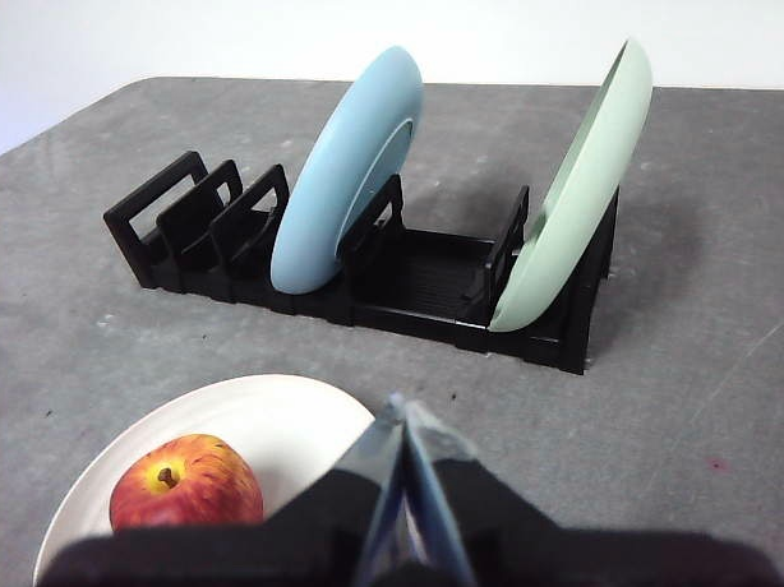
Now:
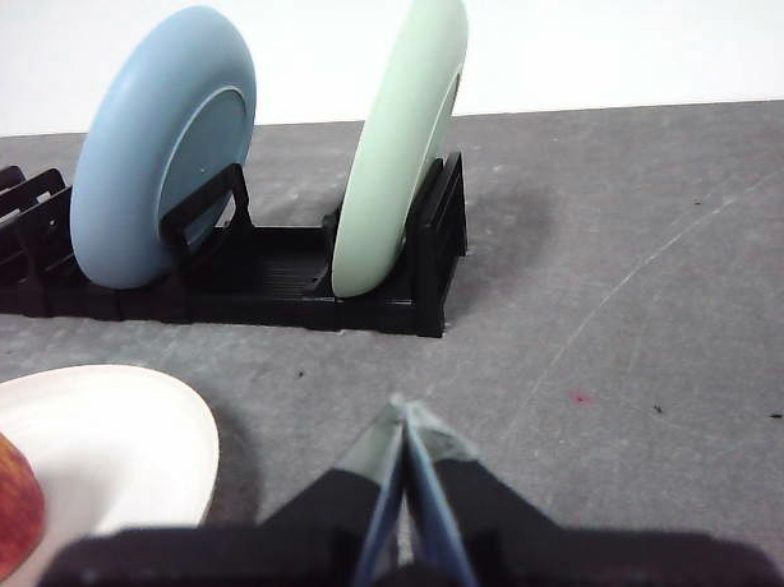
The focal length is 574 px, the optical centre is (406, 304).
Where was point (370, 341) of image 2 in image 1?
[515, 369]
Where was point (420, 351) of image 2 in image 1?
[562, 388]
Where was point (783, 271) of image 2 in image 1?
out of view
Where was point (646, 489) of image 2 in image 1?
hidden
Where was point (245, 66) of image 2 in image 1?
[419, 96]
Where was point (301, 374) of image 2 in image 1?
[454, 397]
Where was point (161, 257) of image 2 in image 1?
[334, 269]
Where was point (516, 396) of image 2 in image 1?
[654, 452]
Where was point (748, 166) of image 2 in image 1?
out of view
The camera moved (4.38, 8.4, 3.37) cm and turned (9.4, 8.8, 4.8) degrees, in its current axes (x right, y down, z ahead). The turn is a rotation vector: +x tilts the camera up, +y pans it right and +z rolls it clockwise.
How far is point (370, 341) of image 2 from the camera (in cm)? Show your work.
Same point in image 1: (515, 369)
Lens distortion: small
Without the rotation = (515, 369) rotated by (-9.4, -8.8, -4.8) degrees = (437, 459)
Shift in y = 459 - 341 = 118 px
Pixels from centre = 459 - 304 = 155 px
Depth = (focal length × move down - pixels from centre × move ahead) / shift = (574 × 8.4 - 155 × 3.37) / 118 = (4821.6 - 522.35) / 118 = 4299.25 / 118 = 36.4 cm
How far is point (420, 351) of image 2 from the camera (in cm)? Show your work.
Same point in image 1: (562, 388)
Lens distortion: small
Without the rotation = (562, 388) rotated by (-9.4, -8.8, -4.8) degrees = (485, 473)
Shift in y = 473 - 351 = 122 px
Pixels from centre = 473 - 304 = 169 px
Depth = (focal length × move down - pixels from centre × move ahead) / shift = (574 × 8.4 - 169 × 3.37) / 122 = (4821.6 - 569.53) / 122 = 4252.07 / 122 = 34.9 cm
